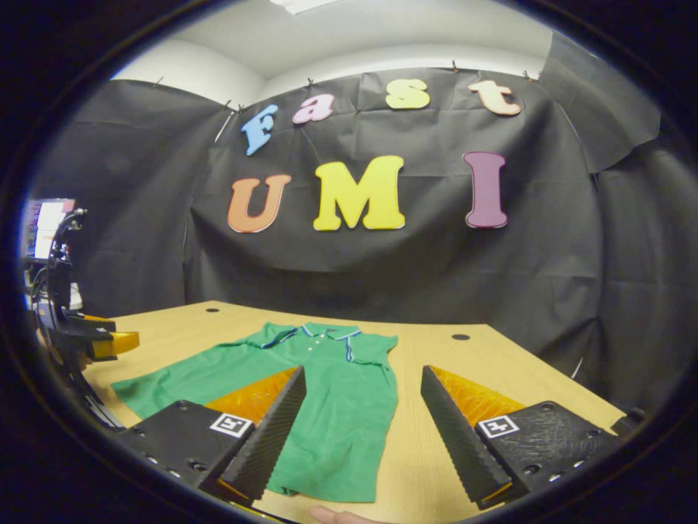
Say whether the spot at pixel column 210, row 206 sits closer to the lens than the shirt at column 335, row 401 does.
no
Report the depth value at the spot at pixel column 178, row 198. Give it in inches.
It's roughly 35.3 inches from the lens.
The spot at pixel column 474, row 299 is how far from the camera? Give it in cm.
Its depth is about 69.2 centimetres.
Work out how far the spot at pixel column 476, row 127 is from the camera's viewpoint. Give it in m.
It's roughly 0.663 metres from the lens.
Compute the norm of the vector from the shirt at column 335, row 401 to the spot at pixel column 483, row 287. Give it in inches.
Straight line: 24.3 inches.
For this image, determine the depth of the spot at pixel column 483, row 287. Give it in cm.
67.7 centimetres.
